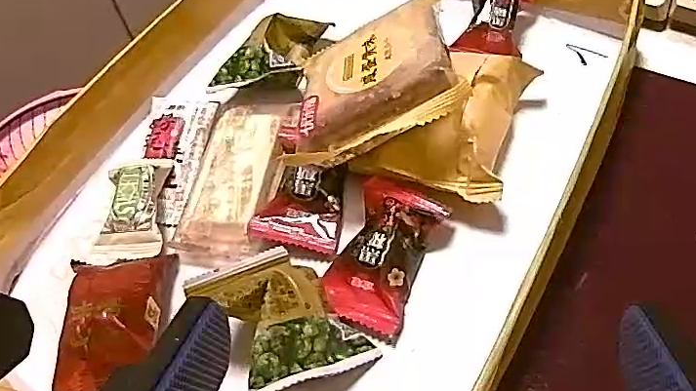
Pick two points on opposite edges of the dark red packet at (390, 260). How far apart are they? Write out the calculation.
Physical size ≈ 2.8 cm
Opposite edges: (348, 243), (416, 272)
Size in the image = √((416 - 348)² + (272 - 243)²) = 74 px
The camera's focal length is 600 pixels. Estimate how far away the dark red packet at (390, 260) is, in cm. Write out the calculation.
Depth = focal length · physical size / size in the image = 600 · 2.8 / 74 = 22.7 cm
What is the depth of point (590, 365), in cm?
20.2
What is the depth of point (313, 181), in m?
0.249
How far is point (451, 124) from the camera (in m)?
0.240
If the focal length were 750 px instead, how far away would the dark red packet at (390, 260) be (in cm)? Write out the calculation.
Depth = focal length · physical size / size in the image = 750 · 2.8 / 74 = 28.4 cm
